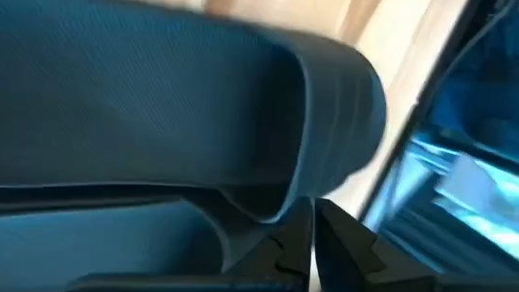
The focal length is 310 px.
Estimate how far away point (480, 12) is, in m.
0.307
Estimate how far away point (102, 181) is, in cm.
14.2
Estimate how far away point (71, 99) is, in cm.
12.1
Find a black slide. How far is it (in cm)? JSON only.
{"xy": [141, 94], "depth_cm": 13.4}
